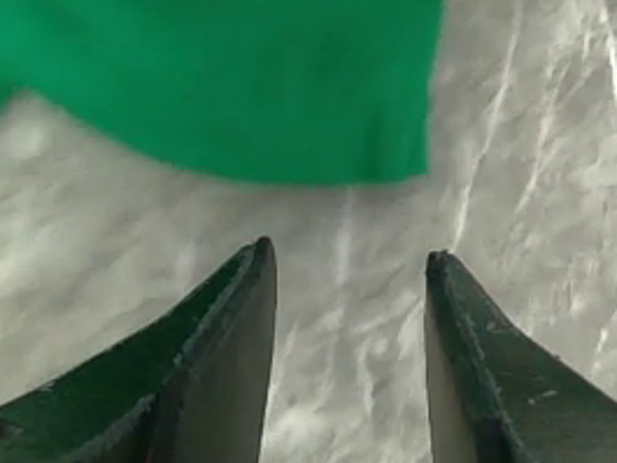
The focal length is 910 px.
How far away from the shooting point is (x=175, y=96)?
16.5 centimetres

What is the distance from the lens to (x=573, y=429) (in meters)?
0.079

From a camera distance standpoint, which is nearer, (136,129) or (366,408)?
(136,129)

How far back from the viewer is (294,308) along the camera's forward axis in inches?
8.37

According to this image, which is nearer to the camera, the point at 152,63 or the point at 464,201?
the point at 152,63

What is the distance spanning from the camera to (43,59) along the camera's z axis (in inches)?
5.99

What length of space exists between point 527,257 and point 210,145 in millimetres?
92

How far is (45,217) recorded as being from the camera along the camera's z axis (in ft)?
0.617

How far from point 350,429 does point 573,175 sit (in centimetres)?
8.4

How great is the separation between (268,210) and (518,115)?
0.063m

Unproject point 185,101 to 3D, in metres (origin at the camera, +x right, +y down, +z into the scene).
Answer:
(-0.022, -0.024, 0.167)

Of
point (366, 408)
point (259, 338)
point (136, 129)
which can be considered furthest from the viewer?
point (366, 408)

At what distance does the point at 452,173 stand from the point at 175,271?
6.7 centimetres

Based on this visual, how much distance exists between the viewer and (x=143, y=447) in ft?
0.264

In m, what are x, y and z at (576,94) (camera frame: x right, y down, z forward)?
(0.065, -0.033, 0.214)

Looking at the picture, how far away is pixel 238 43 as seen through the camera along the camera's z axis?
0.544 feet

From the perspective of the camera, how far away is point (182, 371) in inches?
3.77

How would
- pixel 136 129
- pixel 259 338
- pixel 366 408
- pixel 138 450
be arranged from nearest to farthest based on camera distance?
pixel 138 450
pixel 259 338
pixel 136 129
pixel 366 408

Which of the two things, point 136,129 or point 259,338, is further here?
point 136,129

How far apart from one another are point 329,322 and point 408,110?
0.055 m

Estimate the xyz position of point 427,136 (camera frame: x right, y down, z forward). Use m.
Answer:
(0.027, -0.022, 0.206)

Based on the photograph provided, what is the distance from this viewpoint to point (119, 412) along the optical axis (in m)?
0.084

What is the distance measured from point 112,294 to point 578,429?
0.136 metres
